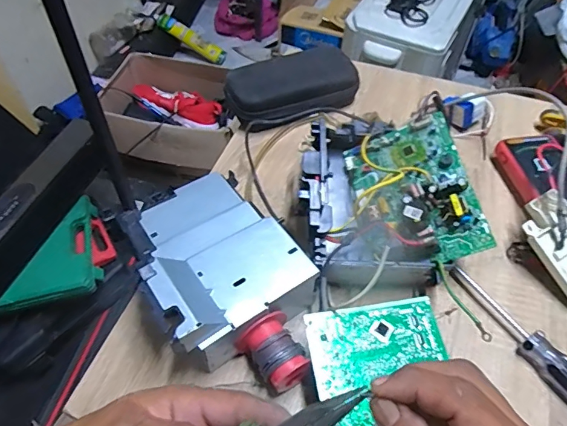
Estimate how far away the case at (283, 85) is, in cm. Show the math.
Opposite edges: (225, 98), (358, 72)
Physical span ≈ 19.0 cm
Span in pixels = sqrt((358 - 225)^2 + (98 - 72)^2) = 136 px
Focal length ≈ 440 px
Depth = focal length * physical span / span in pixels = 440 * 19.0 / 136 = 61.5 cm
